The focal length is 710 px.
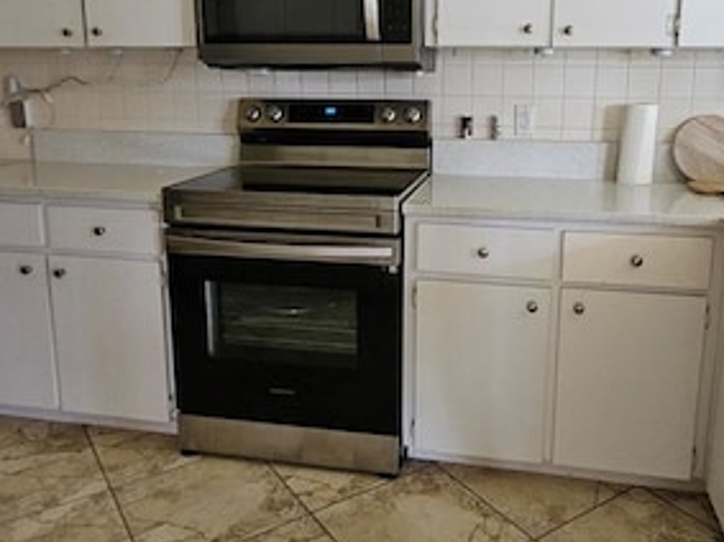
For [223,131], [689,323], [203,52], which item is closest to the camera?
[689,323]

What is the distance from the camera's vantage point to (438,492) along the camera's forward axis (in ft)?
7.42

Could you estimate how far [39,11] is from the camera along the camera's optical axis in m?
2.53

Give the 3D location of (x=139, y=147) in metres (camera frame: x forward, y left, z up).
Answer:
(2.93, 0.90, 0.52)

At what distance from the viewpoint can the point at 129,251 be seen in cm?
241

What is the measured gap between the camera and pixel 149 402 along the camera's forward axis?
2556 millimetres

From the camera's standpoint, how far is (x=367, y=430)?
2.32m

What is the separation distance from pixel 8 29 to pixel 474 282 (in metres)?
1.91

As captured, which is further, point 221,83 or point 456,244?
point 221,83

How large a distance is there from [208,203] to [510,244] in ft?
3.06

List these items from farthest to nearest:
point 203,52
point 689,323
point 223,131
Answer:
1. point 223,131
2. point 203,52
3. point 689,323

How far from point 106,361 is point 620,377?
1.71 meters

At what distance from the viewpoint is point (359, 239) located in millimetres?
2132

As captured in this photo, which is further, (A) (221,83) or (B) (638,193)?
(A) (221,83)

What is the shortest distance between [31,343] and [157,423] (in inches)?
21.0

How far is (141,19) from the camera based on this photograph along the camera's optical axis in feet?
8.04

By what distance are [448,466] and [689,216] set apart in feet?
3.63

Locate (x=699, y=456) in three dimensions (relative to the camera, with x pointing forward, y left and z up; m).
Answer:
(2.12, -1.01, -0.55)

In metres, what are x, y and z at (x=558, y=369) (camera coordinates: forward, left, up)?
(2.16, -0.61, -0.29)

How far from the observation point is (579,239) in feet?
6.60

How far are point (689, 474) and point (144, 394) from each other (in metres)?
1.79

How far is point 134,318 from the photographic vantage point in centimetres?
248
